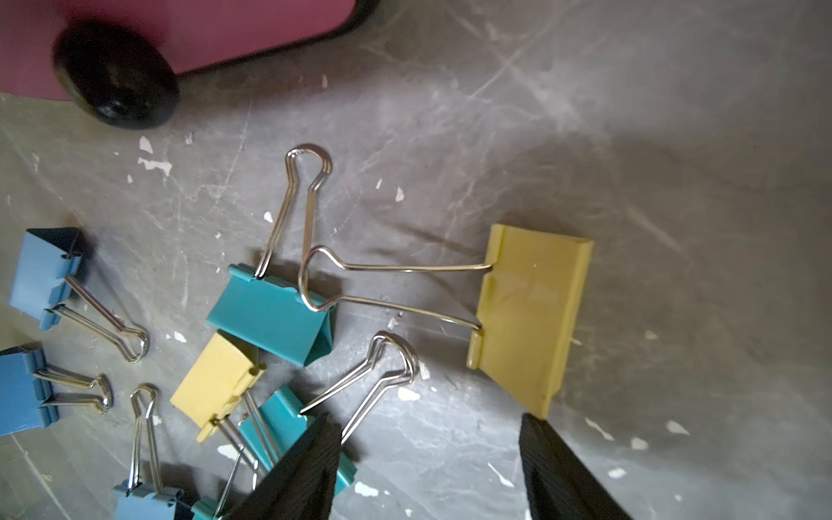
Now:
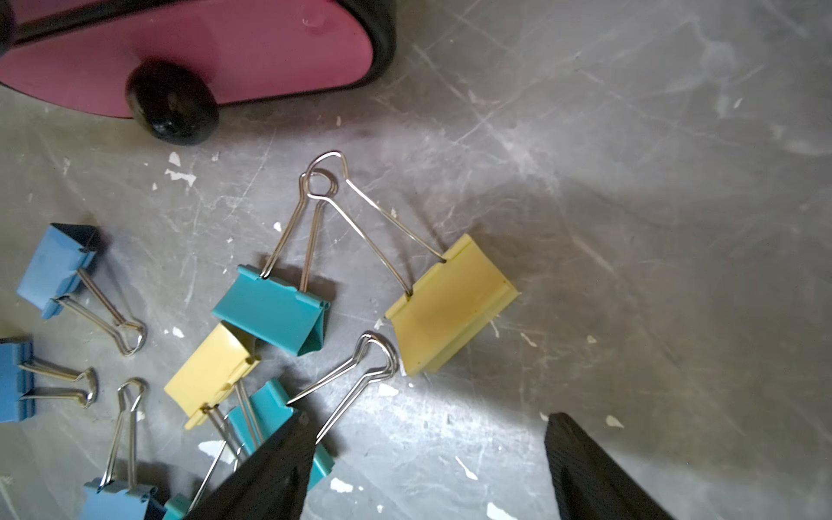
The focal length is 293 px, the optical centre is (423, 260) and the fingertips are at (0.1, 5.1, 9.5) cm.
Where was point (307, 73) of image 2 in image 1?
[276, 19]
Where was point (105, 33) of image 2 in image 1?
out of view
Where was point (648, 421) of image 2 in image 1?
[722, 427]
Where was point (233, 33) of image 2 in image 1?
out of view
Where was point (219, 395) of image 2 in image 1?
[227, 407]
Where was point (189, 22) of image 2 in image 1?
out of view
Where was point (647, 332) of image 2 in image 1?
[725, 324]
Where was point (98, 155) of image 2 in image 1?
[65, 147]
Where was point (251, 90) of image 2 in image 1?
[215, 51]
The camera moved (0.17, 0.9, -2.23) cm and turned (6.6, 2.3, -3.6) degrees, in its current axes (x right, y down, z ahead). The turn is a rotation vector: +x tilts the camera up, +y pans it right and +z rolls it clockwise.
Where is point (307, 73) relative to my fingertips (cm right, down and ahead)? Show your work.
In image 1: (276, 19)
Lens distortion: small
Corrected for the turn = (276, 19) rotated by (-6.6, -2.3, 3.6) degrees = (288, 59)
Parallax in x = 288 − 307 = -19 px
Pixels from centre = 288 − 423 = -135 px
Depth = (focal length × move right − pixels from centre × move ahead) ÷ parallax = (293 × 0.17 − (-135) × (-2.23)) ÷ (-19) = (49.81 − 301.05) ÷ (-19) = -251.24 ÷ (-19) = 13.2 cm
Right of the camera ≈ -5.3 cm
Down from the camera ≈ -7.9 cm
From the fingertips = (right, down, depth) − fingertips = (-5.3, -7.9, 13.2) − (0.1, 5.1, 9.5) = (-5.4, -13.0, 3.7) cm
If I closed now, would that point be between the fingertips? no
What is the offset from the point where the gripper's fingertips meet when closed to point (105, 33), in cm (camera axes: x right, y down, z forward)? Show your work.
In image 1: out of view, so can't triangulate
Depth by eye ≈ 10.1 cm
Right of the camera ≈ -11.0 cm
Down from the camera ≈ -7.3 cm
From the fingertips = (right, down, depth) − fingertips = (-11.0, -7.3, 10.1) − (0.1, 5.1, 9.5) = (-11.1, -12.4, 0.6) cm
If I closed now, would that point be between the fingertips? no
